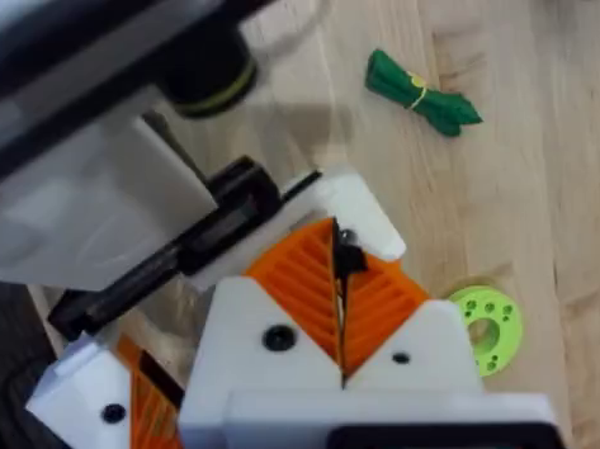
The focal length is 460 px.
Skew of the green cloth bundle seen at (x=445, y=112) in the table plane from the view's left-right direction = 28 deg
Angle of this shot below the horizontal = 75 deg
